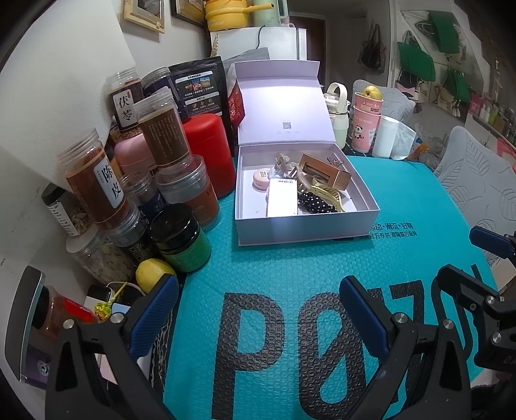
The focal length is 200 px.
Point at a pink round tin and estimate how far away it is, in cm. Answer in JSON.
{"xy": [261, 179], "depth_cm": 37.8}
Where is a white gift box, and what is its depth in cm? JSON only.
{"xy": [303, 226], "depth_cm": 27.8}
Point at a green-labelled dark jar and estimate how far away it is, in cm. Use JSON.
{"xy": [181, 239], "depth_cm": 23.5}
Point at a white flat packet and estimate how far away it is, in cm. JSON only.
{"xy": [282, 200], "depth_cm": 33.0}
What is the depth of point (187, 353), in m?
0.192
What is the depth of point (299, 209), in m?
0.347
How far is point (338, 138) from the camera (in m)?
0.476
